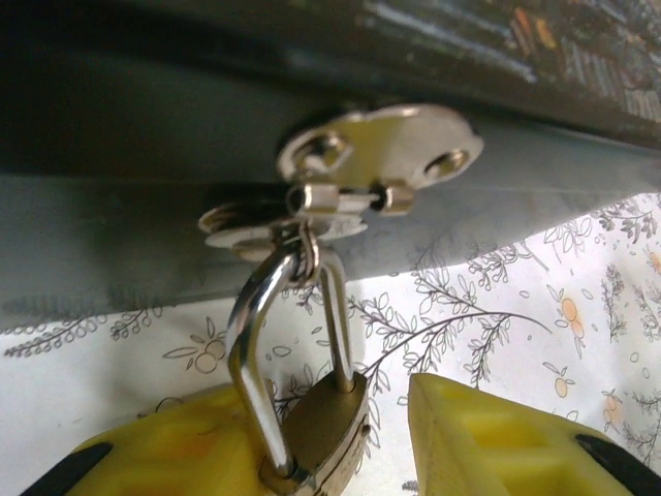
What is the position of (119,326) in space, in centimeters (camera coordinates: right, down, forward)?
(-4.9, 1.7, 9.0)

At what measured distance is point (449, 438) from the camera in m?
0.064

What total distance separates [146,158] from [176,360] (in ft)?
0.237

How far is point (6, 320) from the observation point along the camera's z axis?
0.237ft

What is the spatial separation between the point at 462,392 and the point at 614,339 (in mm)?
178

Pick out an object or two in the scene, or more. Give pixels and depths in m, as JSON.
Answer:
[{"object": "clasp", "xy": [378, 154], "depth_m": 0.040}]

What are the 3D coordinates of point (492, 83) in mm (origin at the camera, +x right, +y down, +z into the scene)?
(16, -16, 40)

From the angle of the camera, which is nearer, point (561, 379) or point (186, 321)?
point (186, 321)

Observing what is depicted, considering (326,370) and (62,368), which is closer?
(62,368)

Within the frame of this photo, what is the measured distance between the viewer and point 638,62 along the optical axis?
2.81 inches

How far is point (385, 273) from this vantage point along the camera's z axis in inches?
5.27

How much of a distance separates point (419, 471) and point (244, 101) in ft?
0.286

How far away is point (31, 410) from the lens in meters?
0.077

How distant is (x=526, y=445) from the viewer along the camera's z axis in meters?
0.069

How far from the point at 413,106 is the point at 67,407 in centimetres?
8.8

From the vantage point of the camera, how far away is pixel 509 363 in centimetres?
15.8

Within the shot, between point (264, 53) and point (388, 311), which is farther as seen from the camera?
point (388, 311)

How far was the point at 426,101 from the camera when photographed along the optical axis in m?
0.035
